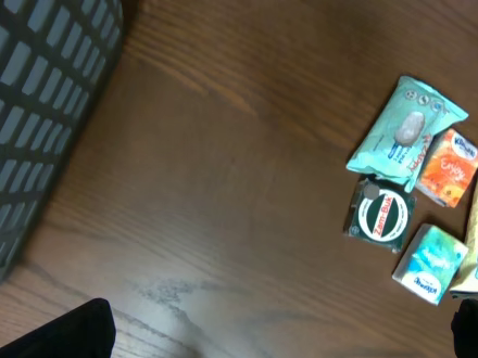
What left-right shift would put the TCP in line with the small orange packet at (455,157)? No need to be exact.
right by 7 inches
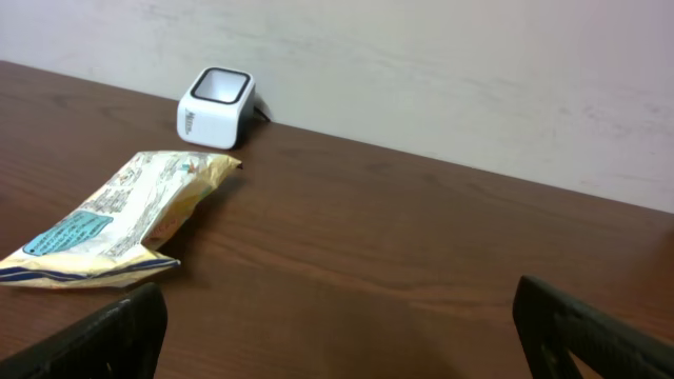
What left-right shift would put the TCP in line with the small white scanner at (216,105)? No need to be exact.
left by 7 inches
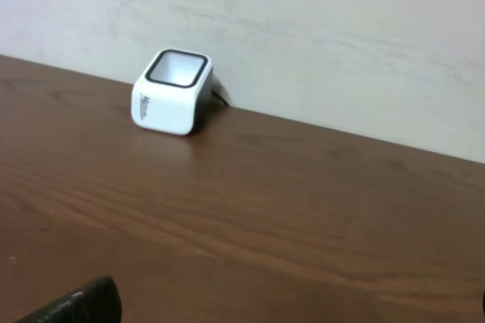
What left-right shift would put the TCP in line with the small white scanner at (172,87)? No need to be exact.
left by 7 inches
